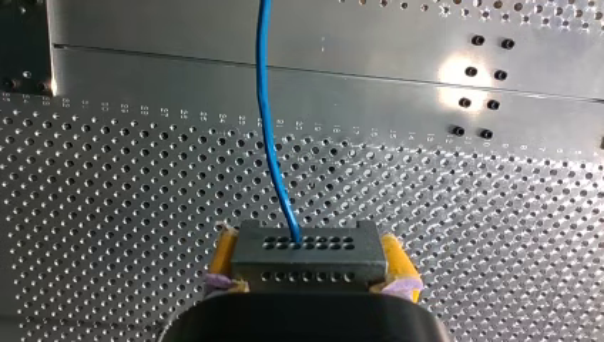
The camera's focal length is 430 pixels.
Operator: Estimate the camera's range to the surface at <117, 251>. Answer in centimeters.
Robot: 49.1
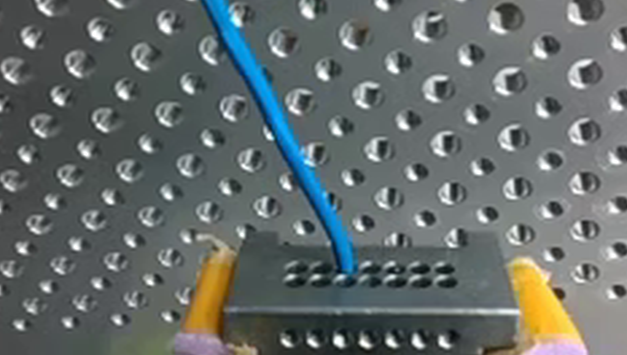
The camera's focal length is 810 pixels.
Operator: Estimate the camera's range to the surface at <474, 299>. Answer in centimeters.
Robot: 11.2
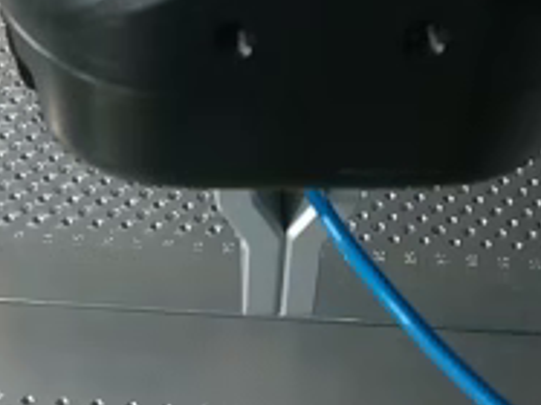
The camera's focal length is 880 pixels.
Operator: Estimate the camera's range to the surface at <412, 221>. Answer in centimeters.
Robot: 60.4
